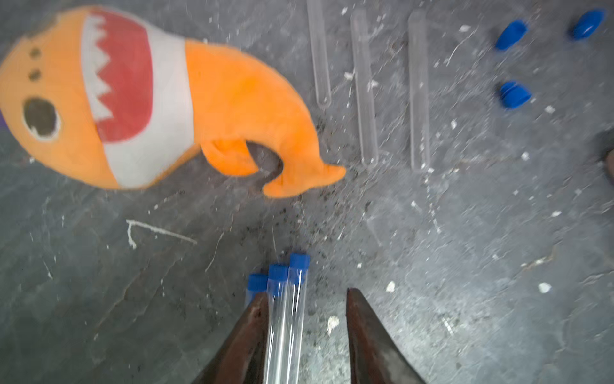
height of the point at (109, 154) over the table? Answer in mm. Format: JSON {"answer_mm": 67}
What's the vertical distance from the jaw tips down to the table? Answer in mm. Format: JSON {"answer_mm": 80}
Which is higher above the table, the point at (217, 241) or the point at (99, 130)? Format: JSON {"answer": "point at (99, 130)"}
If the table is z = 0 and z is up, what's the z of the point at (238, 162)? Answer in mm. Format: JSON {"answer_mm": 21}
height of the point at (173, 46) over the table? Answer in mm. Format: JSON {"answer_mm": 76}
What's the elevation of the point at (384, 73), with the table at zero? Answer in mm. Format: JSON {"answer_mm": 0}
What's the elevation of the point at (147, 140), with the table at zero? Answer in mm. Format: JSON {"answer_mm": 62}
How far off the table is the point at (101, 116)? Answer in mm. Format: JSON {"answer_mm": 78}
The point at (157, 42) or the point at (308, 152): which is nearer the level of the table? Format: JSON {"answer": "point at (308, 152)"}
